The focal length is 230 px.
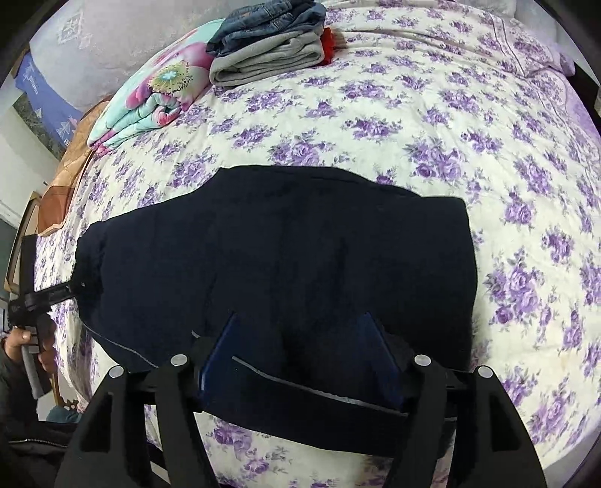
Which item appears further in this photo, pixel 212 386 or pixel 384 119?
pixel 384 119

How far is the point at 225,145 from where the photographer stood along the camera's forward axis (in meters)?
0.284

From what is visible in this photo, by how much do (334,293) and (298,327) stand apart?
37mm

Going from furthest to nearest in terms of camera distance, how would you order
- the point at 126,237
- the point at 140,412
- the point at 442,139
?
the point at 126,237 > the point at 442,139 > the point at 140,412

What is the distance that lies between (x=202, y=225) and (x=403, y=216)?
0.195 m

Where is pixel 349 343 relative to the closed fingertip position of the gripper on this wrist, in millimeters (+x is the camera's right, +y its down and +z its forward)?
(32, 25, 20)

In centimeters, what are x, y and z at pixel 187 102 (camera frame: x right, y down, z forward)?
(-22.4, -29.7, 33.6)

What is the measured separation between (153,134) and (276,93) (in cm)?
28.0

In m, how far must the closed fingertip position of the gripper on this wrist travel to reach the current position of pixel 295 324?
0.039

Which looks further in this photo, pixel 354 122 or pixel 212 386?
pixel 354 122

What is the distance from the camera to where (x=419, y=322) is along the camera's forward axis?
143 millimetres

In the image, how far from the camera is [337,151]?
22.9 centimetres

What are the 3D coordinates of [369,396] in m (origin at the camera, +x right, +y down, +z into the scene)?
(0.046, 0.097, 0.129)

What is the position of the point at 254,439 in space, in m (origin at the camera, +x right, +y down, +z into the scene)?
(-0.040, 0.154, 0.143)

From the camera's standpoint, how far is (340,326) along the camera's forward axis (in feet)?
0.511

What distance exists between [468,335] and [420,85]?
0.353 metres

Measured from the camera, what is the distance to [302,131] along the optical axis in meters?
0.256

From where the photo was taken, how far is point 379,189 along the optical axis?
0.195m

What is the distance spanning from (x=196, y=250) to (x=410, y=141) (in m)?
0.258

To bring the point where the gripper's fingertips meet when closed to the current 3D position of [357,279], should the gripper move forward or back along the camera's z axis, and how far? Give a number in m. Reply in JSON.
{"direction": "forward", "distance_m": 0.039}

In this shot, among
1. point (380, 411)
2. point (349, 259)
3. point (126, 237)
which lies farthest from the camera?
point (126, 237)

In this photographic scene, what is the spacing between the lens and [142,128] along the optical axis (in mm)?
371

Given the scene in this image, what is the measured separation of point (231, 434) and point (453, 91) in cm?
51.9

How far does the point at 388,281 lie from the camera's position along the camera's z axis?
6.34 inches

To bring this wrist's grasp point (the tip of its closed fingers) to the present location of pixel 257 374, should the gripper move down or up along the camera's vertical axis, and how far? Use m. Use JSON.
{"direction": "down", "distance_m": 0.053}

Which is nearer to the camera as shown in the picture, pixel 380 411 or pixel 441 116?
pixel 380 411

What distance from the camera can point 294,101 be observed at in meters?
0.288
